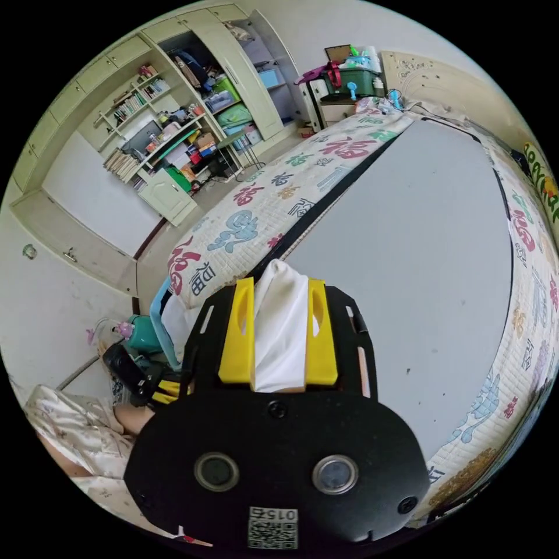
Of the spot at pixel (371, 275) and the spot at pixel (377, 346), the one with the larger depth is the spot at pixel (371, 275).
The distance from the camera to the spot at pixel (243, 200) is 81.4 centimeters.
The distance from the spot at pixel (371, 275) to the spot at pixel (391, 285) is 5.9 centimeters.
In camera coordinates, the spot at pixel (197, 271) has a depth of 67.8 centimeters.
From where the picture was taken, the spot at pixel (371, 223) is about 44.7 centimeters away.
